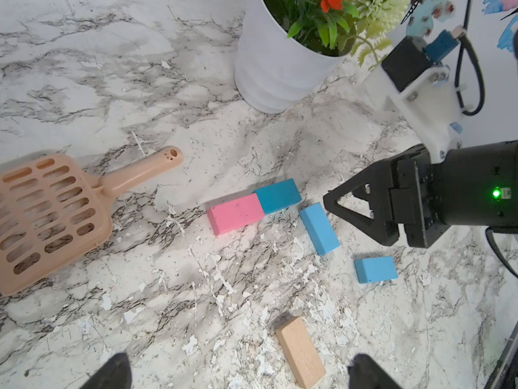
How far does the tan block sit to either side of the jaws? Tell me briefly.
6.3 cm right or so.
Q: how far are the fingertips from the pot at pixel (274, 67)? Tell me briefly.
Estimated at 28.9 cm.
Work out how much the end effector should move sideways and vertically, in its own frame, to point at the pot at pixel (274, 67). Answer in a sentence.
It's 4.1 cm right and 8.3 cm up.
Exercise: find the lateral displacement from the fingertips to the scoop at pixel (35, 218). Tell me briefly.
Around 16.5 cm left.
